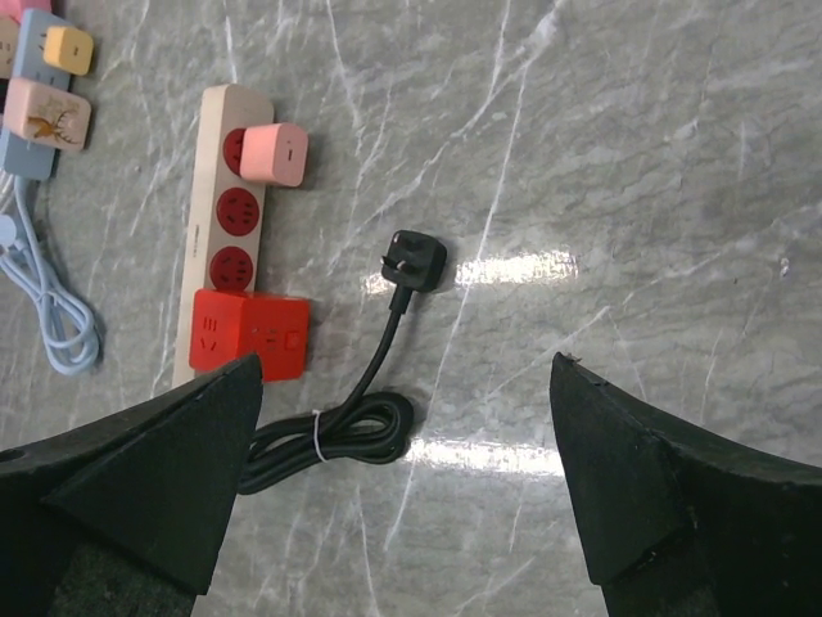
(1) In terms of width, is the pink block-shaped plastic plug @ <275, 148> larger than 9 centimeters?
(A) Yes
(B) No
Solution: (B)
(2) Which way, left or right, should the pink block-shaped plastic plug @ <275, 148> be dragged across the image to reach the black plug @ <415, 257>?
(A) left
(B) right
Solution: (B)
(3) Toward which side of the frame must the black plug @ <415, 257> be moved to get to the orange block @ <235, 324>? Choose left or right.
(A) left
(B) right
Solution: (A)
(4) The pink block-shaped plastic plug @ <275, 148> remains still. In the picture, must the orange block @ <235, 324> travel down or up to get to it?
(A) down
(B) up
Solution: (B)
